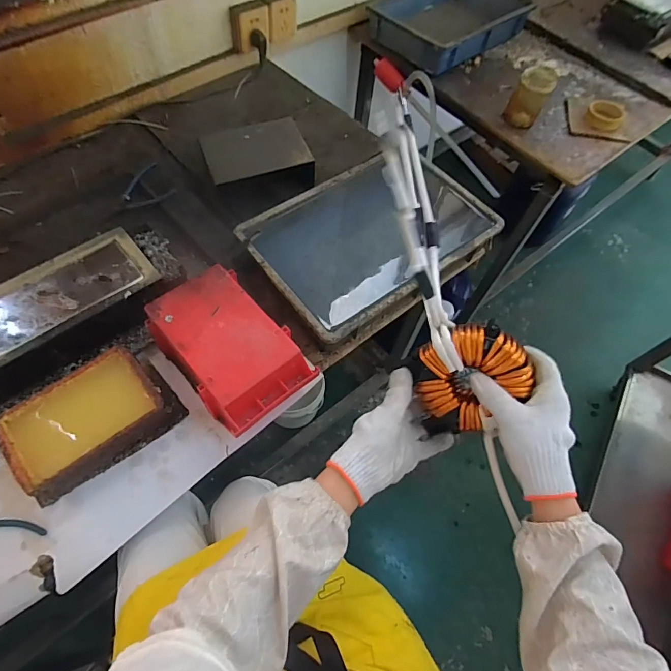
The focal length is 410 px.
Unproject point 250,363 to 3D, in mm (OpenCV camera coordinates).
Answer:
(-118, 41, 559)

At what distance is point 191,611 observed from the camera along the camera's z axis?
0.308 meters

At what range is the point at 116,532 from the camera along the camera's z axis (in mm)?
546

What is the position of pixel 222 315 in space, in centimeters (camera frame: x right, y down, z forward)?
(-16.6, -2.6, 59.3)

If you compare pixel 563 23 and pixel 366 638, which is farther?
pixel 563 23

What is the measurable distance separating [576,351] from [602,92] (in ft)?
3.117

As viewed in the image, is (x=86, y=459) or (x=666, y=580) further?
(x=666, y=580)

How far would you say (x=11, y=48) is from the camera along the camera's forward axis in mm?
807

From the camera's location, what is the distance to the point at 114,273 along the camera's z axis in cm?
65.8

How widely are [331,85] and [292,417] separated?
3.645 feet

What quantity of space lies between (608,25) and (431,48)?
2.120 ft

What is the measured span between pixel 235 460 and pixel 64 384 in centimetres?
84.1

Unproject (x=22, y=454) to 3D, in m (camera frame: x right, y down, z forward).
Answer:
(-0.423, 0.162, 0.525)

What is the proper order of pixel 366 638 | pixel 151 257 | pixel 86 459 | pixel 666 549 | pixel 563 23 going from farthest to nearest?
pixel 563 23 > pixel 666 549 > pixel 151 257 > pixel 86 459 > pixel 366 638

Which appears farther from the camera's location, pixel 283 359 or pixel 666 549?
pixel 666 549

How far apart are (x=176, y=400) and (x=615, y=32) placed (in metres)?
1.680

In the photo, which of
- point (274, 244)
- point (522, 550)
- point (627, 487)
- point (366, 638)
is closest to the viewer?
point (522, 550)

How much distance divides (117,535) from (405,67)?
4.481ft

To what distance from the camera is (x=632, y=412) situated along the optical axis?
1413mm

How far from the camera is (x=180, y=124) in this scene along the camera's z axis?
1.017 metres

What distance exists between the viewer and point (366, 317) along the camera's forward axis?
68.0 cm

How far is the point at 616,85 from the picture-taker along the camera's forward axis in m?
1.275

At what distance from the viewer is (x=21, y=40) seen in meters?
0.809
